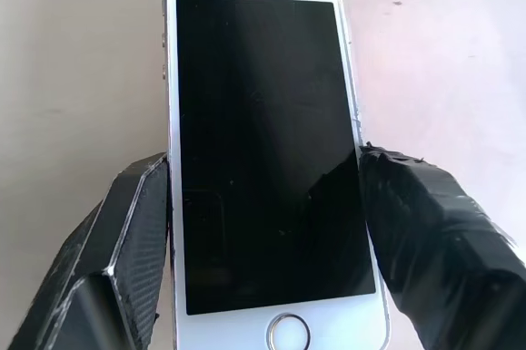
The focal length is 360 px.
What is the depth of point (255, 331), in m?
0.09
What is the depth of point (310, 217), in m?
0.10
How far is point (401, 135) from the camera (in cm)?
13.4
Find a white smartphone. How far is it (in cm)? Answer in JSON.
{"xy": [276, 274], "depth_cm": 9.0}
